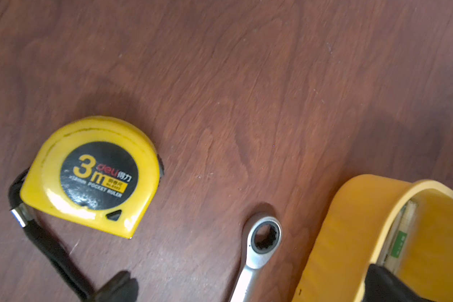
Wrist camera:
Q1. To back off from the yellow tape measure, should the gripper head left or right in the camera's view?
A1. right

Q2. Suppose two grippers wait at opposite side edges of the image. Which one, left or right, has the shorter reach to the yellow tape measure?
A2. left

